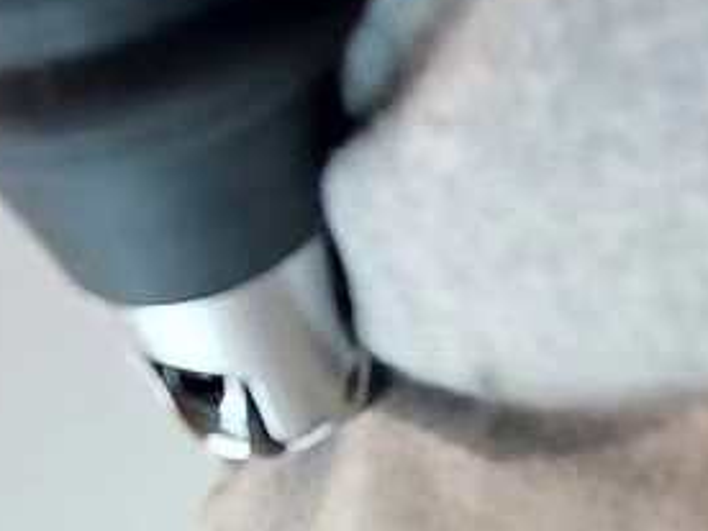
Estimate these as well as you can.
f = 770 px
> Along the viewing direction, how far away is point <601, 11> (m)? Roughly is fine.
Looks like 0.07 m.
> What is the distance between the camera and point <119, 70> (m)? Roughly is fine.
Around 0.07 m.
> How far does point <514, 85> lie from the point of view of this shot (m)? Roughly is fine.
It's about 0.07 m away.
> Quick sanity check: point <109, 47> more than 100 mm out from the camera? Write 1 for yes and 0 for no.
0
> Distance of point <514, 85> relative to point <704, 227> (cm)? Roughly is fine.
Approximately 2 cm.
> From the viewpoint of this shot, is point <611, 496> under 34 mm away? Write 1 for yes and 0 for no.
0
